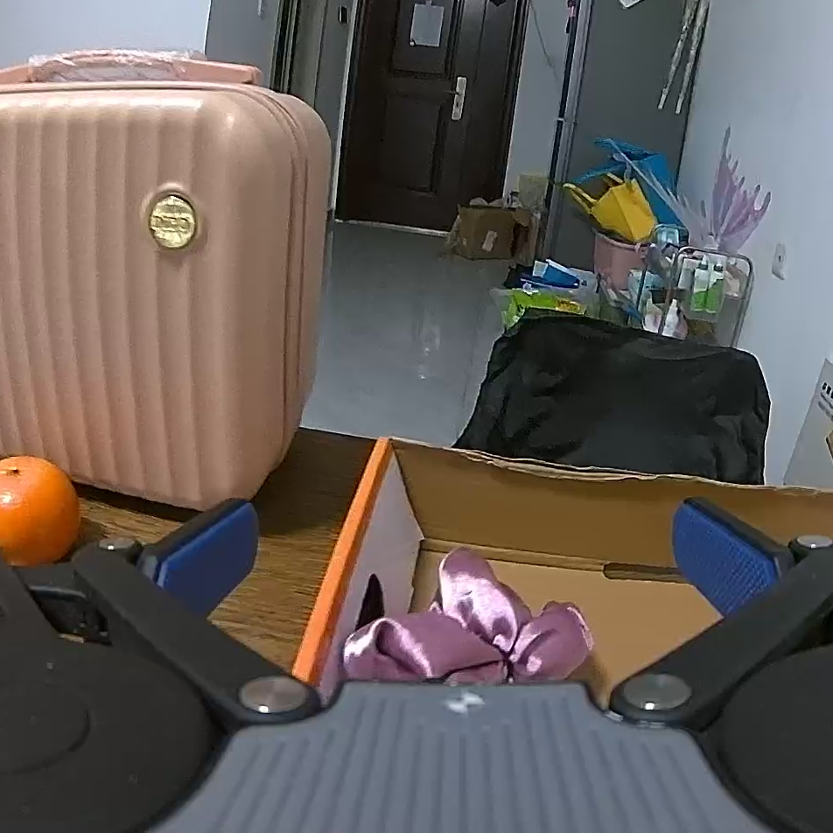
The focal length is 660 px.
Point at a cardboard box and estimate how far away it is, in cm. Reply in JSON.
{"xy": [482, 233], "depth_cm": 407.2}
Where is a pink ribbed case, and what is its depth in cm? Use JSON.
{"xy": [35, 316], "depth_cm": 29.6}
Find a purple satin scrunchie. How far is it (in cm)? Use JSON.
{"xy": [478, 632], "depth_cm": 22.4}
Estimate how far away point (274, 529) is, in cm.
35.8
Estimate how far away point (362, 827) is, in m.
0.041
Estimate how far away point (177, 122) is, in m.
0.262
